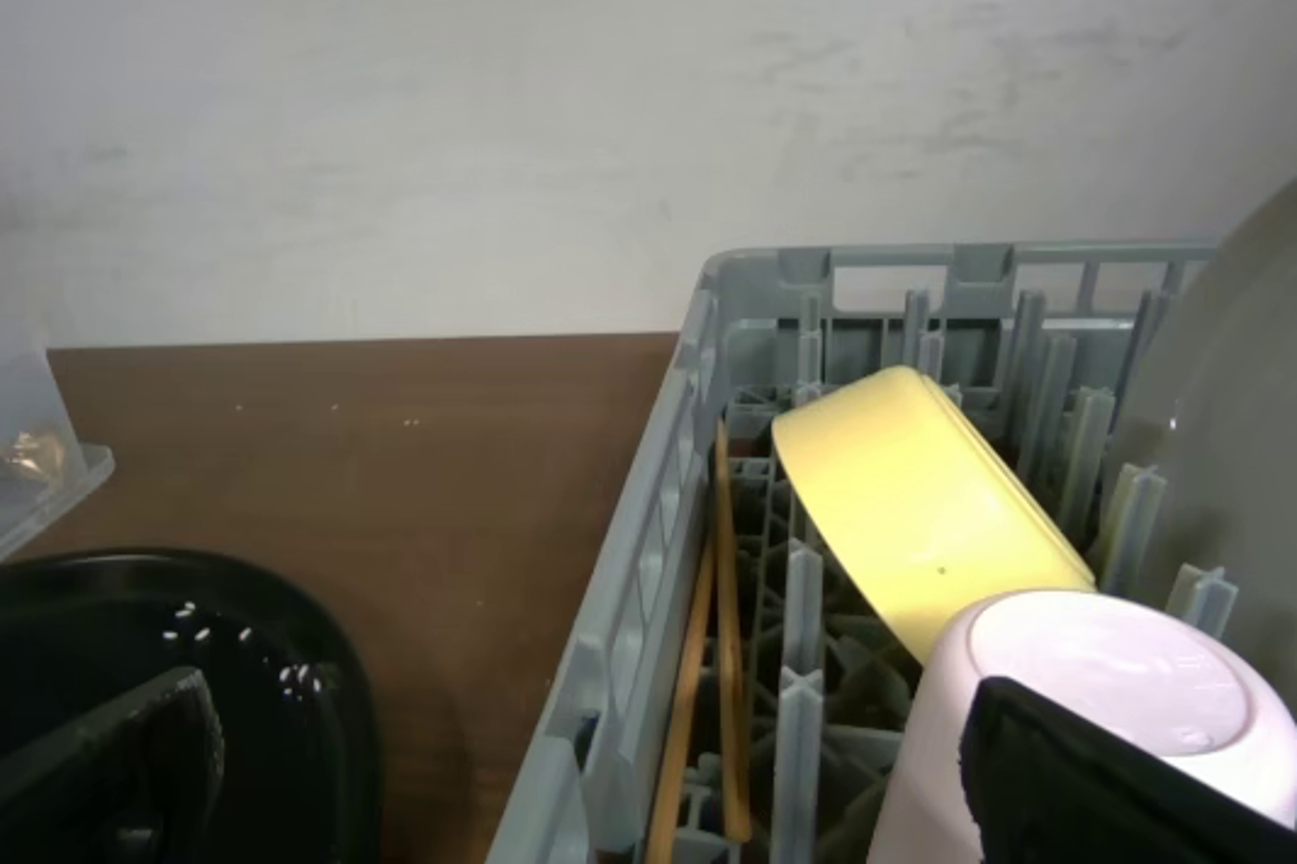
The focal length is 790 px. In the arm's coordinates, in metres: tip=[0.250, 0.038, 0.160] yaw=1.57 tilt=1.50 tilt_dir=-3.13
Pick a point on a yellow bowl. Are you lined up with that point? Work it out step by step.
Yellow bowl: at (942, 536)
Spot straight below the gripper: below the image
Error right in the image ~ 0.089 m
Error up in the image ~ 0.107 m
Image right, in the arm's axes = (cos(yaw), sin(yaw)) = (cos(1.57), sin(1.57)) = (0.001, 1.000)
Image up, in the arm's axes = (-sin(yaw), cos(yaw)) = (-1.000, 0.001)
Move = error right * image right + error up * image up = 0.089 * (0.001, 1.000) + 0.107 * (-1.000, 0.001) = (-0.107, 0.089) m
New position = tip + move = (0.250, 0.038) + (-0.107, 0.089) = (0.143, 0.127) m
Distance to move = sqrt((-0.107)**2 + 0.089**2) = 0.139 m
Lined up (within 0.02 m)? 0.139 >= 0.02, so no
